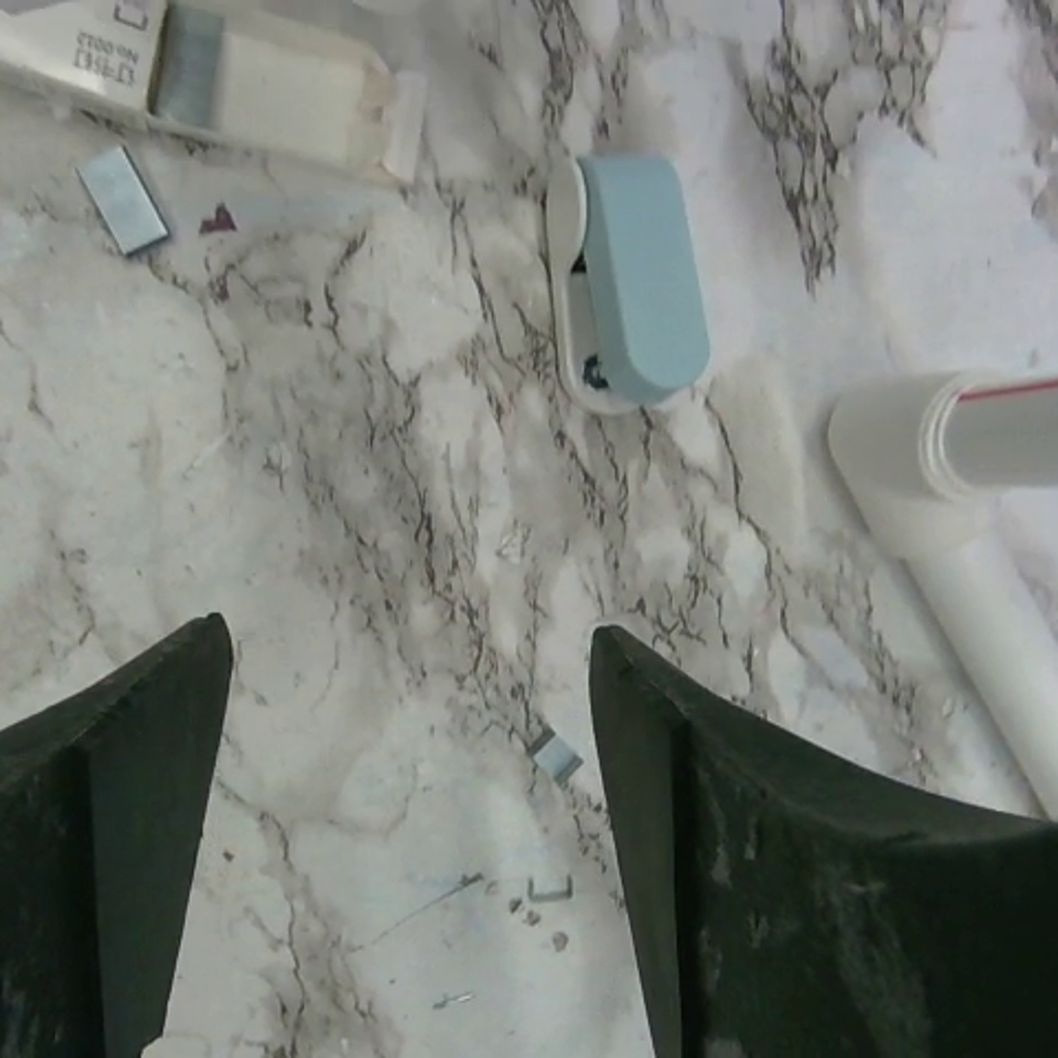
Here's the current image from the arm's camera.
the marble @ (x=296, y=424) camera depth:
230mm
the stapler @ (x=624, y=287) camera depth:
204mm
the stapler @ (x=624, y=287) real-world length:
61mm
